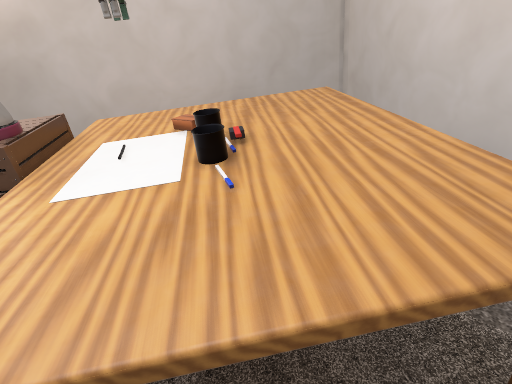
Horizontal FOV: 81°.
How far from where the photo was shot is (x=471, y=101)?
5.367ft

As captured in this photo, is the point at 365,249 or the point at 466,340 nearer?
the point at 365,249

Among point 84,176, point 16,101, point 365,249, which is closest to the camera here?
point 365,249

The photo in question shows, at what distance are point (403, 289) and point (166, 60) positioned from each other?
9.639ft

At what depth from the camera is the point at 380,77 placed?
2459mm

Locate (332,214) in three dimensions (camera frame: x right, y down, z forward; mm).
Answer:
(161, 47, 628)

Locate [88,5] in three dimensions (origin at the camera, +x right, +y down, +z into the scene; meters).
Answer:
(-1.415, -1.575, 2.525)

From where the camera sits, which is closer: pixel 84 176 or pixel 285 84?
pixel 84 176

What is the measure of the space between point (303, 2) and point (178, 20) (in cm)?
116.0

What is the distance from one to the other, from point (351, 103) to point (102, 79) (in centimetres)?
242.1

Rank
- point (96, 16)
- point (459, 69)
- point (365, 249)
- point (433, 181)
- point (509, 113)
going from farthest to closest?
point (96, 16)
point (459, 69)
point (509, 113)
point (433, 181)
point (365, 249)

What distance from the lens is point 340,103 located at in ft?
4.73

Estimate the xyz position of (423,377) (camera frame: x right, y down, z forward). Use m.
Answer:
(0.576, 0.637, 1.027)

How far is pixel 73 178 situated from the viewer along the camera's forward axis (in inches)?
37.71

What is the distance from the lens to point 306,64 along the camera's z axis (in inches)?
119.25

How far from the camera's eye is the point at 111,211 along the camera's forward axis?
0.74m

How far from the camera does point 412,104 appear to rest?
2124mm

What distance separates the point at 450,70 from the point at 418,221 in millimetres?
1616

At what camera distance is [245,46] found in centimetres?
286.3

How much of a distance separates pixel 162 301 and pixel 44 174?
0.84m

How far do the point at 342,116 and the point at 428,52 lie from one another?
1122 millimetres

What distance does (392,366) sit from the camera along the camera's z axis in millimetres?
1070

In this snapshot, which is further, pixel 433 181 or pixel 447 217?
pixel 433 181
